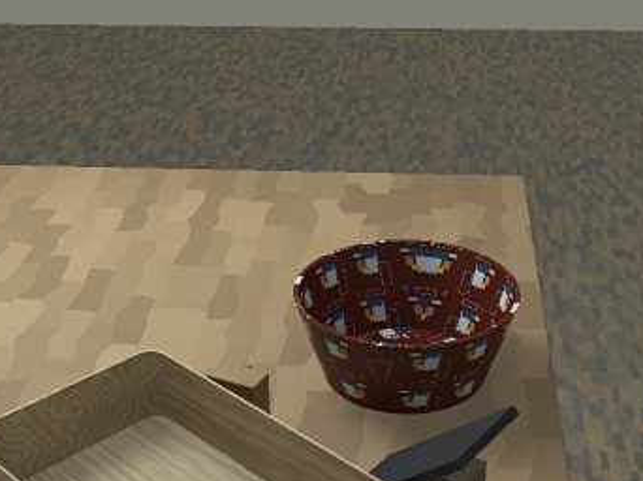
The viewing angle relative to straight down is 64°.
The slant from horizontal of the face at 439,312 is 72°.
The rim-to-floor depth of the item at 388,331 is 9.6 cm.
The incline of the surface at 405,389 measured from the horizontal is 72°.
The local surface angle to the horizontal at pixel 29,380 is 0°.
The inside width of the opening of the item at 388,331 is 22.6 cm.
